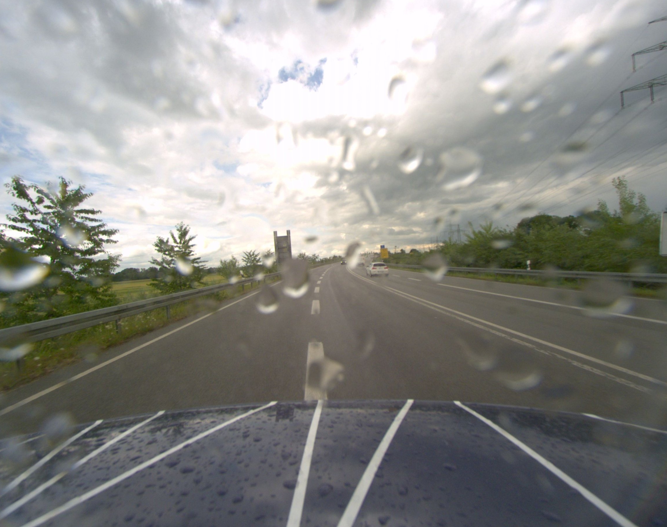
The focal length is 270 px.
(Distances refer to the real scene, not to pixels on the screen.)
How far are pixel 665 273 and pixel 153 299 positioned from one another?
26.9 meters

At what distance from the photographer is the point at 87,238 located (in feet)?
35.4

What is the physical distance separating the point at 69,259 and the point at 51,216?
5.54 ft

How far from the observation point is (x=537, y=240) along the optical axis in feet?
79.0

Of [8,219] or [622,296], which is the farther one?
[622,296]

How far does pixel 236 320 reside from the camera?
7828 millimetres

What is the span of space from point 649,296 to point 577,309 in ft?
14.1

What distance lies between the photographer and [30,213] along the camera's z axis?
28.7 feet

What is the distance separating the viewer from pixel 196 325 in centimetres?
738

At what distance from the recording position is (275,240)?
147ft

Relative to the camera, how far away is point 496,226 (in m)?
30.7

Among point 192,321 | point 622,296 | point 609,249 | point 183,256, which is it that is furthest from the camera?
point 183,256

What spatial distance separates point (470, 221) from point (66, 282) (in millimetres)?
32299

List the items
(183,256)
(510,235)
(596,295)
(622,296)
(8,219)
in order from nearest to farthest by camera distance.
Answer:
(8,219) < (622,296) < (596,295) < (183,256) < (510,235)

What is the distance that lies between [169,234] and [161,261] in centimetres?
216

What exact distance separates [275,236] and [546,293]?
126 feet

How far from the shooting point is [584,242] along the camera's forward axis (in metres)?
17.8

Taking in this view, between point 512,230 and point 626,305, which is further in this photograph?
point 512,230

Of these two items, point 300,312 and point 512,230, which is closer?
point 300,312

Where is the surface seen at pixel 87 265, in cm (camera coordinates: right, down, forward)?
(-974, 10, 1000)

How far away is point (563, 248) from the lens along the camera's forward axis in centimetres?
1894

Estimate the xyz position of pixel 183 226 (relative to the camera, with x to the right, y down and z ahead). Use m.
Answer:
(-11.27, -2.74, 19.31)

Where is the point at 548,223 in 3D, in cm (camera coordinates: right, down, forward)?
(1885, -347, 2440)
